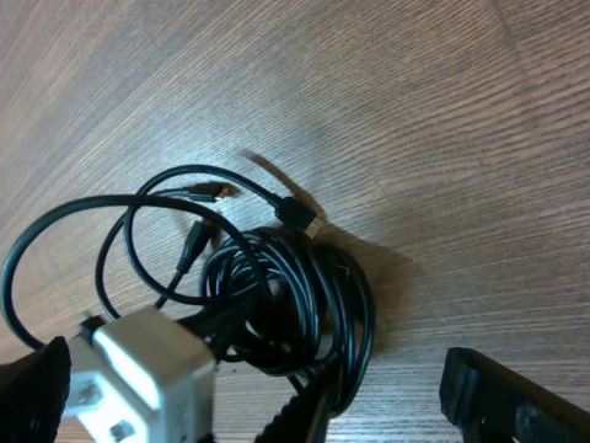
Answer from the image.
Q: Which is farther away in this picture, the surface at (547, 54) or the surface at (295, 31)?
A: the surface at (295, 31)
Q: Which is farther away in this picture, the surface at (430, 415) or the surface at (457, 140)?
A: the surface at (430, 415)
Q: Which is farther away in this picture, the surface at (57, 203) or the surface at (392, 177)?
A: the surface at (57, 203)
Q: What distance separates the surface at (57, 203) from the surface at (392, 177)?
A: 34 cm
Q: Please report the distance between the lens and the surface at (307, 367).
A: 23 cm
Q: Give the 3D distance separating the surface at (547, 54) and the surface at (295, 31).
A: 12 cm
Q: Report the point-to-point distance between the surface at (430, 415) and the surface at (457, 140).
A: 15 cm
